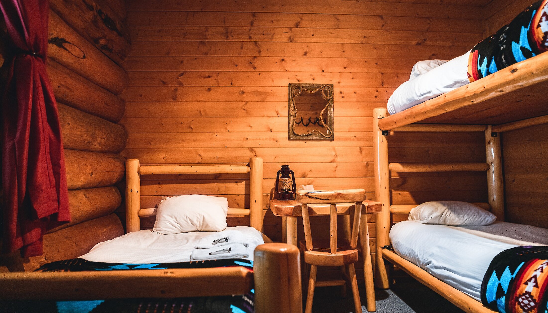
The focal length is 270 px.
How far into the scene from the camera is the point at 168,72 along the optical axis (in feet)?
8.81

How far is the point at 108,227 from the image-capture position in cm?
227

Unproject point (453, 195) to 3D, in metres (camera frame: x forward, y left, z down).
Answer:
(2.80, -1.86, 0.40)

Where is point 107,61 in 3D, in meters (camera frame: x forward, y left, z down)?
(2.33, 1.43, -0.81)

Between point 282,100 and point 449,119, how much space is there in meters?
1.52

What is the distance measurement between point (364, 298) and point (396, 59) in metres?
2.34

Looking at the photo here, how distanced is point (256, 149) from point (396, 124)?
4.20ft

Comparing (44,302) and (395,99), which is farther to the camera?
(395,99)

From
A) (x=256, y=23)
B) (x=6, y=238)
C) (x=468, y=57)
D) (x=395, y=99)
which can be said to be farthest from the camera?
(x=256, y=23)

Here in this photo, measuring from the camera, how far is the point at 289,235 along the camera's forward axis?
202 cm

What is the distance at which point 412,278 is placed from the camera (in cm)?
275

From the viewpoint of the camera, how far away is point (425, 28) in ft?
9.46

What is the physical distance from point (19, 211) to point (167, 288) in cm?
112

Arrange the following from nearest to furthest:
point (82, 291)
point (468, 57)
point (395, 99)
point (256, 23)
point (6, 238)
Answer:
point (82, 291), point (6, 238), point (468, 57), point (395, 99), point (256, 23)

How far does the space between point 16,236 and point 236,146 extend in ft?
5.59

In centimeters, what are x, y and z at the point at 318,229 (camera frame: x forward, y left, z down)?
(267, -44, 72)

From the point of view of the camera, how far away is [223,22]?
2.72 m

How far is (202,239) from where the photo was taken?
1.83 meters

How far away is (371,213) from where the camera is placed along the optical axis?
2.01 meters

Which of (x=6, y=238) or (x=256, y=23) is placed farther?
(x=256, y=23)

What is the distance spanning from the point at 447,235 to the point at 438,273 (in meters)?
0.28

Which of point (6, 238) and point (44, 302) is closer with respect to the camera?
point (44, 302)

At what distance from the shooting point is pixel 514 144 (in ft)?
8.28
